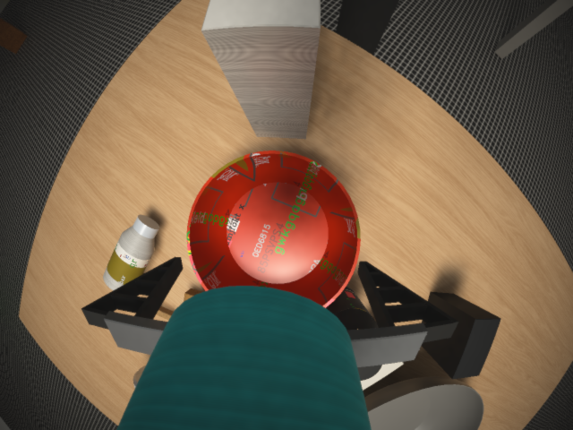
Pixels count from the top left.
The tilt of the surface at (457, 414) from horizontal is 50°.
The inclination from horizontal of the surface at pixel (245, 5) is 0°.
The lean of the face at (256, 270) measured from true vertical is 90°.
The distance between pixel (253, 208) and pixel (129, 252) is 15.1 cm.
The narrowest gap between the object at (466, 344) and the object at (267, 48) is 24.2 cm.
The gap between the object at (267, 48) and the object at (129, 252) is 15.4 cm.
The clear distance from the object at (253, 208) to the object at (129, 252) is 6.4 cm.
